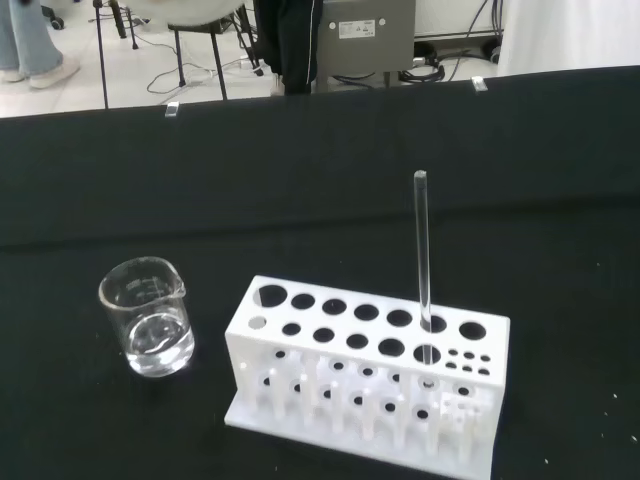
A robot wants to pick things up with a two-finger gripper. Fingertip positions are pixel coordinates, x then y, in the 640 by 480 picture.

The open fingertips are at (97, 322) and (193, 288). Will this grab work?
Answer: Yes

